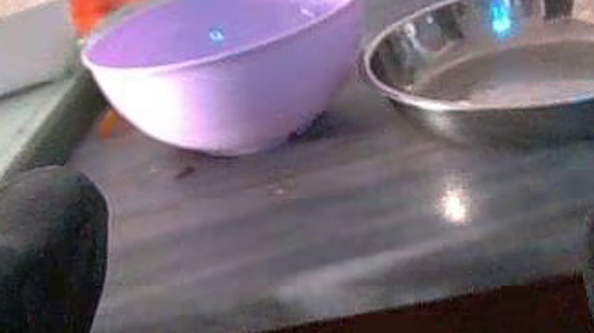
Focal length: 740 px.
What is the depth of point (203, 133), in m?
0.330
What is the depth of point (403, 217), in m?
0.280
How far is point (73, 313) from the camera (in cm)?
8.5
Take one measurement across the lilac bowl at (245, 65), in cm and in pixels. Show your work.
Actual size ≈ 11.7 cm
Opposite edges: (108, 99), (359, 38)
Size in pixels = √((359 - 108)² + (99 - 38)²) = 258 px
